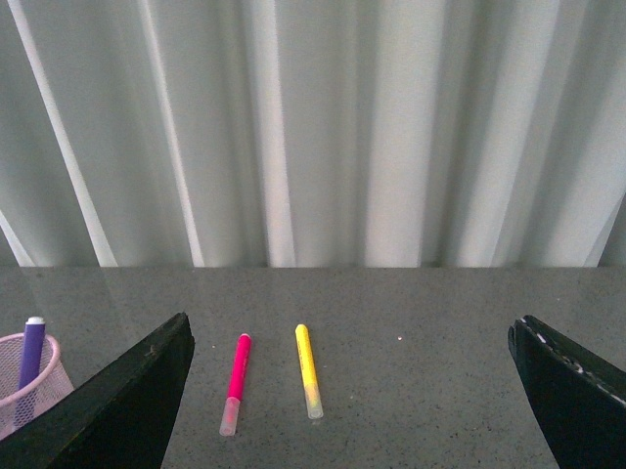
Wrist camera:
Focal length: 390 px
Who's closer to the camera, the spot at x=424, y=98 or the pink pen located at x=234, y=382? The pink pen located at x=234, y=382.
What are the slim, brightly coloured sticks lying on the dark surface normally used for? Writing or drawing
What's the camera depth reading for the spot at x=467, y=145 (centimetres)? 58.1 cm.
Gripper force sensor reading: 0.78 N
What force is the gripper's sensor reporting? The gripper's force sensor reports 0.78 N.
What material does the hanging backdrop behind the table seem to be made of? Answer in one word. Fabric
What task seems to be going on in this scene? Putting pens into a holder
